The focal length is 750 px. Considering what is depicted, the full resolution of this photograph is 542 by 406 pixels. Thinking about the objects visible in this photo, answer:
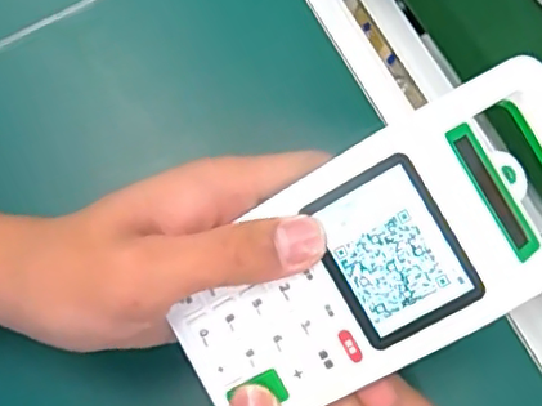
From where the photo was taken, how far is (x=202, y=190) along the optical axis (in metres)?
0.266

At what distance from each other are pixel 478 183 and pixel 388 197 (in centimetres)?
3.2

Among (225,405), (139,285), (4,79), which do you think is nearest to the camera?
(139,285)

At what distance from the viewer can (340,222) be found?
0.262m

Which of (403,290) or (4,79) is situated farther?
(4,79)

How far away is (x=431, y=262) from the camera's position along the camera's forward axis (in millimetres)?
256

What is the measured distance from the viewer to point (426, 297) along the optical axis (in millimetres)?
258

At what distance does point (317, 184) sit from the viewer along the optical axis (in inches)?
10.32

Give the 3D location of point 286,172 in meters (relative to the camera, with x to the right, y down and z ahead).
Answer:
(0.006, -0.011, 0.273)

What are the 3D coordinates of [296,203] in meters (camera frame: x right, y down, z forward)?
(0.009, 0.000, 0.264)

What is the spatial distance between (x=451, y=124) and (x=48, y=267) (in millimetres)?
149

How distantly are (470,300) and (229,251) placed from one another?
8.2 centimetres

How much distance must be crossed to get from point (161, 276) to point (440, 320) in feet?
0.311

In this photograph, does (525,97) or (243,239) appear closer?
(243,239)

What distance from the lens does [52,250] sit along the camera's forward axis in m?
0.267

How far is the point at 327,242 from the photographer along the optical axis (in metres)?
0.262

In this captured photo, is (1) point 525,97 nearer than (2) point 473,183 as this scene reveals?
No

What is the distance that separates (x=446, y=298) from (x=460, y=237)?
21mm

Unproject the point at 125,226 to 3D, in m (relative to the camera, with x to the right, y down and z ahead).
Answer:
(-0.050, 0.008, 0.260)

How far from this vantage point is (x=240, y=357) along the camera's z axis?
0.273 m

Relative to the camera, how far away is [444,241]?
255 millimetres

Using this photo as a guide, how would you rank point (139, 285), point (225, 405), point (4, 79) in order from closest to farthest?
point (139, 285) < point (225, 405) < point (4, 79)

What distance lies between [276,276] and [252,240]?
15 millimetres
